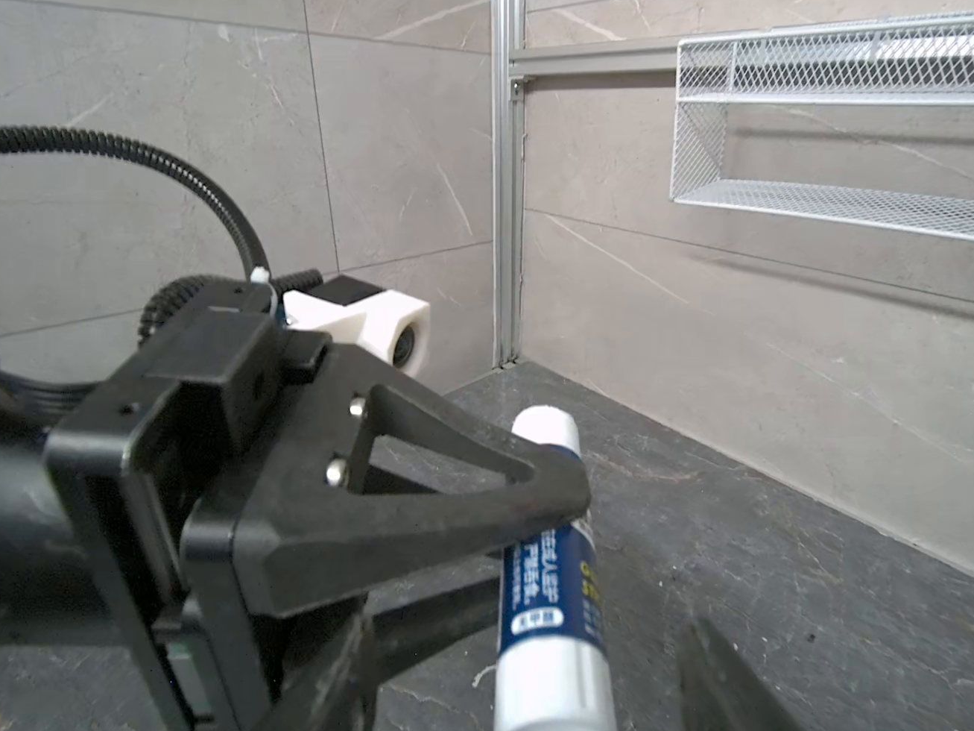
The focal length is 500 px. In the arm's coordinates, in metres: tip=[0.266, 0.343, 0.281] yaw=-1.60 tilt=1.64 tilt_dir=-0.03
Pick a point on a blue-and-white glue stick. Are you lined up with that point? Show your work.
Blue-and-white glue stick: at (554, 714)
Going straight down, the gripper lands at: (522, 687)
Error right in the picture ≈ 0.006 m
Error up in the picture ≈ -0.006 m
Picture right, in the arm's axes = (cos(yaw), sin(yaw)) = (cos(-1.60), sin(-1.60)) = (-0.029, -1.000)
Picture up, in the arm's axes = (-sin(yaw), cos(yaw)) = (1.000, -0.029)
Move = error right · picture right + error up · picture up = 0.006 · (-0.029, -1.000) + (-0.006) · (1.000, -0.029) = (-0.006, -0.006) m
Target = tip + move = (0.266, 0.343) + (-0.006, -0.006) = (0.260, 0.337) m
Length of the move = √((-0.006)² + (-0.006)²) = 0.008 m
Lined up (within 0.02 m)? 0.008 < 0.02, so yes
